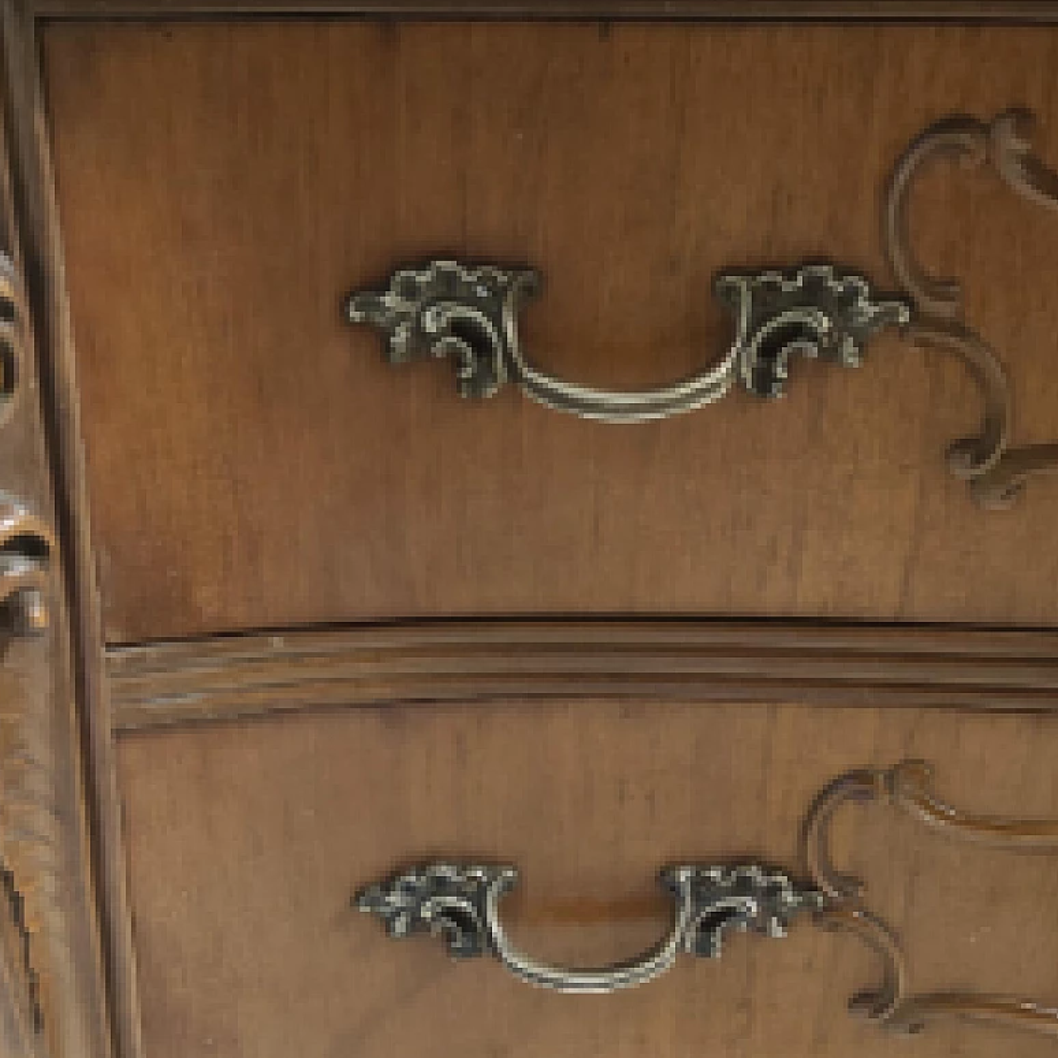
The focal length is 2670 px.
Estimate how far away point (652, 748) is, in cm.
82.5
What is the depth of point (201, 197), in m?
0.732
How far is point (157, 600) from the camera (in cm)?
78.5
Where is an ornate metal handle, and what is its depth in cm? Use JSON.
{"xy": [495, 350], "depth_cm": 75.3}
